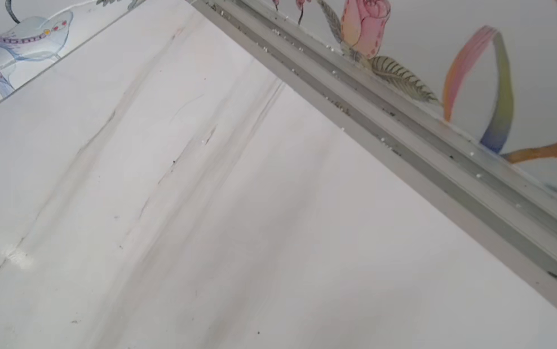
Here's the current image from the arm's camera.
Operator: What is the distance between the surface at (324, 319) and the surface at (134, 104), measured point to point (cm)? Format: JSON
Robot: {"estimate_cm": 24.3}
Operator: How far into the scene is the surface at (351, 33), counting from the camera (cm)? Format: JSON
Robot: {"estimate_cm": 36.1}
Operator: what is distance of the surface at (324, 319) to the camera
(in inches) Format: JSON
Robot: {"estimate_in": 8.0}
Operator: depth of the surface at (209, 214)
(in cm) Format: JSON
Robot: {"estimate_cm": 25.4}
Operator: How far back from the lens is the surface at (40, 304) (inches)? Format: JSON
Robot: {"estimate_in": 9.3}
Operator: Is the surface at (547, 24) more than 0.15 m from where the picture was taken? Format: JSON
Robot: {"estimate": true}
